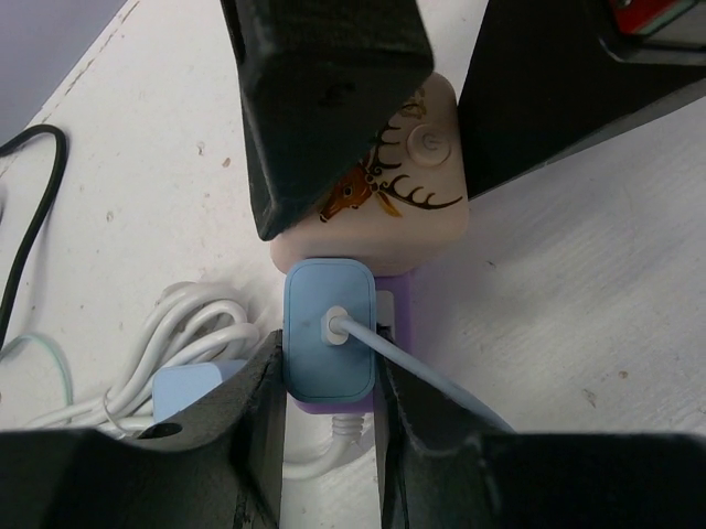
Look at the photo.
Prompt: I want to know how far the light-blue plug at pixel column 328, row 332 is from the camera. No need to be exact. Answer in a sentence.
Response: The light-blue plug at pixel column 328, row 332 sits about 5 in away.

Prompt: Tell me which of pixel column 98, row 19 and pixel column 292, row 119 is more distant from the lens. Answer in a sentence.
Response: It would be pixel column 98, row 19.

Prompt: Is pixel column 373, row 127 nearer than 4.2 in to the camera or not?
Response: Yep.

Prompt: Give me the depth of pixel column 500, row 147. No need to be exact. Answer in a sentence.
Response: Pixel column 500, row 147 sits about 5 in away.

